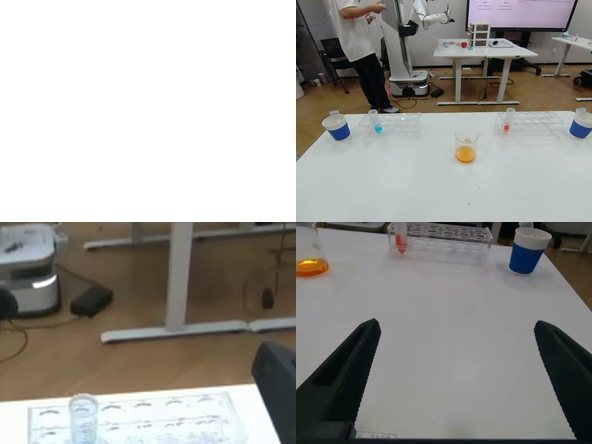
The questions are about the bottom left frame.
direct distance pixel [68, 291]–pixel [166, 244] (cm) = 71.2
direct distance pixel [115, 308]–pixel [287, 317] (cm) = 71.0
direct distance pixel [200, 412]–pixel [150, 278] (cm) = 191.2
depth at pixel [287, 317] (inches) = 89.4
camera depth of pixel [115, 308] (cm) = 230.5
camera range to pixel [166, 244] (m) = 2.890
